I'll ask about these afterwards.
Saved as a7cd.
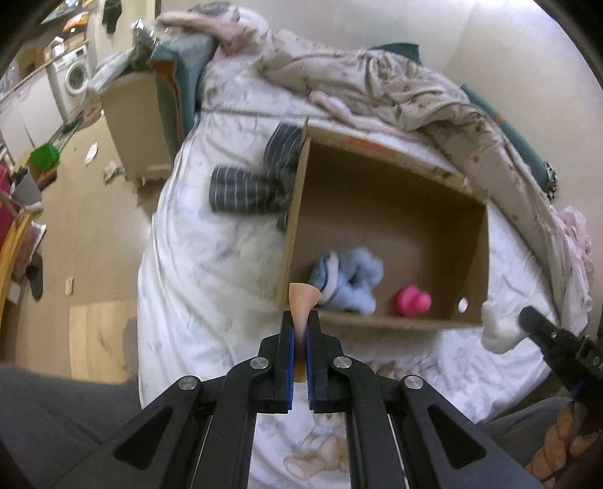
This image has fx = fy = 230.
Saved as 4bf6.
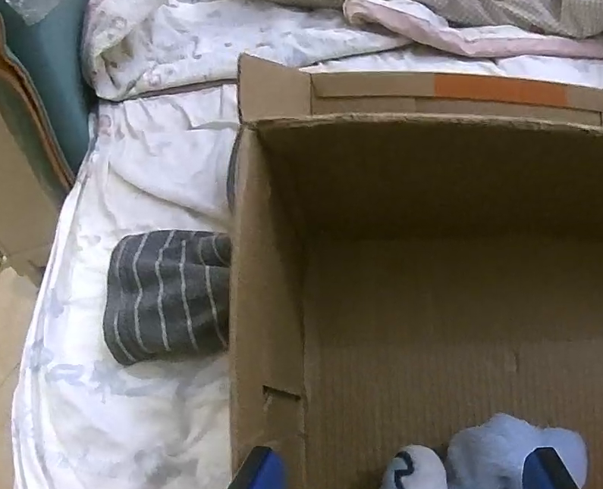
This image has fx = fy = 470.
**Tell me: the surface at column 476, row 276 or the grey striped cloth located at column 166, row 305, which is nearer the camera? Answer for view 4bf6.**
The surface at column 476, row 276.

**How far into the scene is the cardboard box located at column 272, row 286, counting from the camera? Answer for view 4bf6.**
170 mm.

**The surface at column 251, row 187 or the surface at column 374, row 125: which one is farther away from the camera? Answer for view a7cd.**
The surface at column 374, row 125.

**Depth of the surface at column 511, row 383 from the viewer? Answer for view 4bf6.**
204 mm.

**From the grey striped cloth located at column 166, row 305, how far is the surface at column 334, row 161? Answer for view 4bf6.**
156 mm.

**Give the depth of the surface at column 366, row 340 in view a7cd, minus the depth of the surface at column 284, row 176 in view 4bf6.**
114 mm.

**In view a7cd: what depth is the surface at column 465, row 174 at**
595 mm.

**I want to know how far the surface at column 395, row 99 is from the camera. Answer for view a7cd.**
586 mm.

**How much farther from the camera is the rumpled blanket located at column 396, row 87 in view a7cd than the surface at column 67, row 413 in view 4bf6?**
328 mm.

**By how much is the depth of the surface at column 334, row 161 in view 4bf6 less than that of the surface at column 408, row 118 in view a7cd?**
415 mm.

